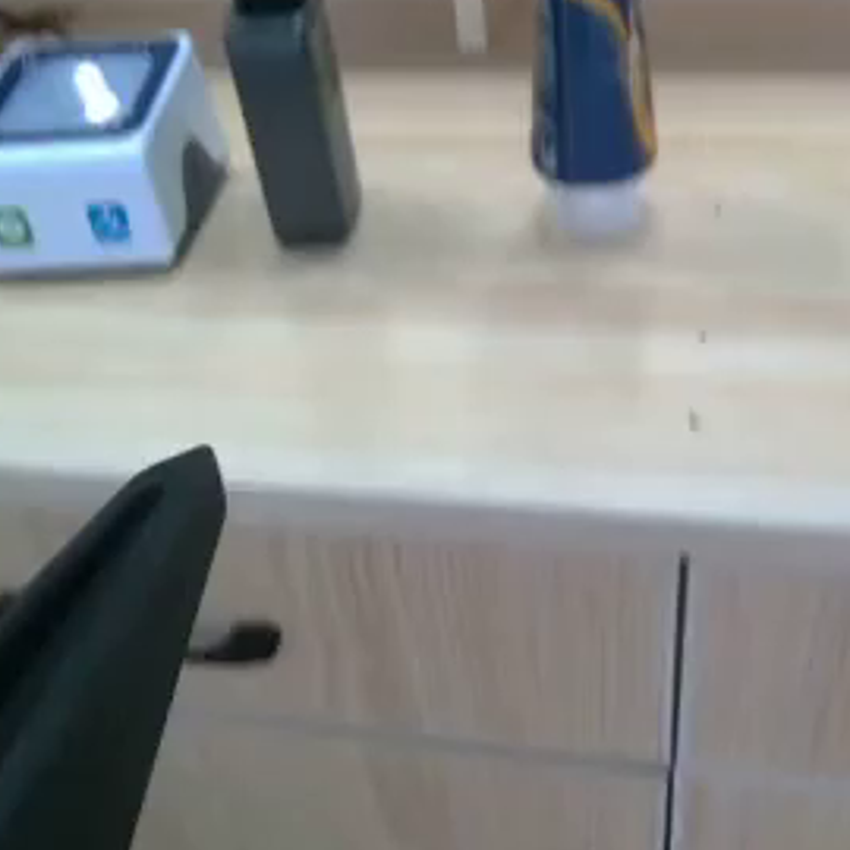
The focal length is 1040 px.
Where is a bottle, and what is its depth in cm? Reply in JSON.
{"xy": [291, 127], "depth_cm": 44.2}
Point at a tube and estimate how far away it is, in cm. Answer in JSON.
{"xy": [590, 80], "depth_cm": 40.9}
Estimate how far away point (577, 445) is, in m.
0.384
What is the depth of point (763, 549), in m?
0.354
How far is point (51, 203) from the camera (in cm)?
45.5
